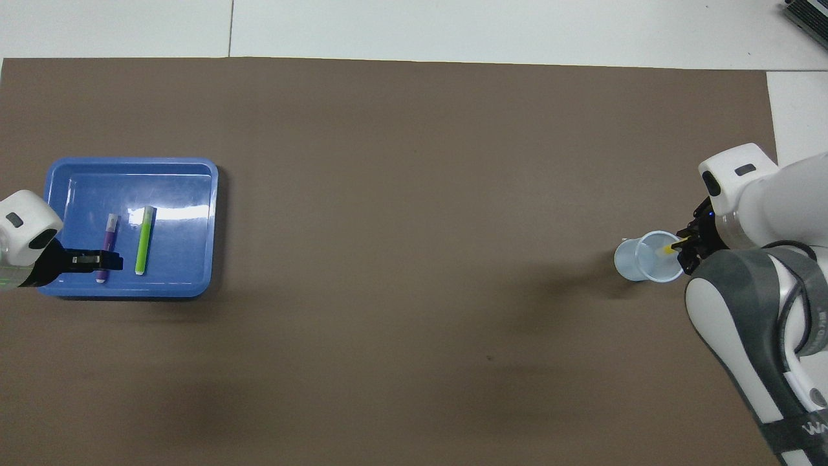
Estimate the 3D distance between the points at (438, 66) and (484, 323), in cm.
53.8
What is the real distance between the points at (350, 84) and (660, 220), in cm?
69.1
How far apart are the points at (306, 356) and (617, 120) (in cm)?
79.1
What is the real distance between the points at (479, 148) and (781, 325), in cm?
62.4
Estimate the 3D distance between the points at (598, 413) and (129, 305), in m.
0.92
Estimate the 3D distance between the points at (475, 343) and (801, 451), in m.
0.54
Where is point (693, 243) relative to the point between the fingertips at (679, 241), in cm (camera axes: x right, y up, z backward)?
-3.0, -0.1, 8.3
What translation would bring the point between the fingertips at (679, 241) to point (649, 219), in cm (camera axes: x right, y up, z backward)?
5.2, 4.1, -18.7
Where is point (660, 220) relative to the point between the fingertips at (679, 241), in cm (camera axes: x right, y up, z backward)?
7.3, 3.8, -18.5
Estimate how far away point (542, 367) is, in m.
0.85
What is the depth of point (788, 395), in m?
0.35
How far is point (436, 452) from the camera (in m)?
0.82
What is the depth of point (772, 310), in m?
0.37
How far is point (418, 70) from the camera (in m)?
0.93
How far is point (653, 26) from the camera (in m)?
0.95
